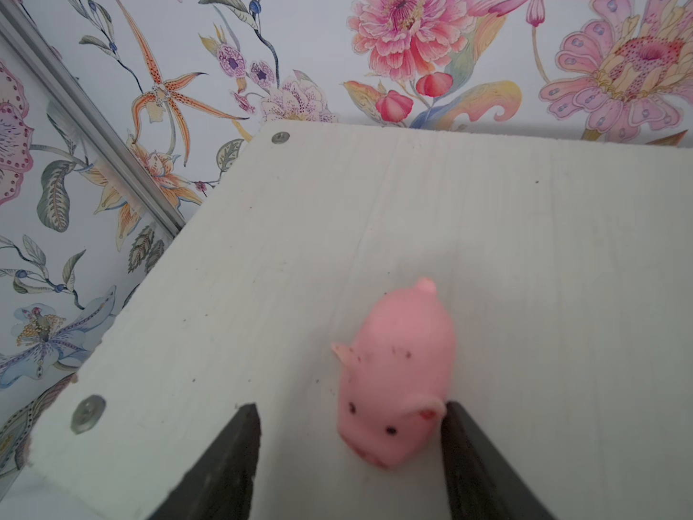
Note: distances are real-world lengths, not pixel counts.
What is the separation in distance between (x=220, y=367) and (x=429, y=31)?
33.6 centimetres

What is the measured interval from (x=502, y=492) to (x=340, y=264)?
0.093m

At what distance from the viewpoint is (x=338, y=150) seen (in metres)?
0.187

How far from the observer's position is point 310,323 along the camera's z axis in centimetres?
12.9

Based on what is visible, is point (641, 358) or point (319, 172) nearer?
point (641, 358)

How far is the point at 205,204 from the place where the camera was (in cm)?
17.9

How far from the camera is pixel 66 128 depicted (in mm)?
492

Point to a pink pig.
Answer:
[397,378]

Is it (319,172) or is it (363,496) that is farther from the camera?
(319,172)

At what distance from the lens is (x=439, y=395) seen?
0.089 m

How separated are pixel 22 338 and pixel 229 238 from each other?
556 millimetres

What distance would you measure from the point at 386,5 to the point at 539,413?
1.112 feet

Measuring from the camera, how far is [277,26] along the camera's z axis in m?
0.338

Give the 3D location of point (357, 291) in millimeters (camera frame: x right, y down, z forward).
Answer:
(5, 11, 134)

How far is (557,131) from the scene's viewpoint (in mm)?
350

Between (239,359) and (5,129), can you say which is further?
(5,129)

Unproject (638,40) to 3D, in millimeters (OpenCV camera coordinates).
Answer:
(258, -182, 269)

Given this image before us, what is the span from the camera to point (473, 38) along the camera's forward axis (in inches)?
11.85
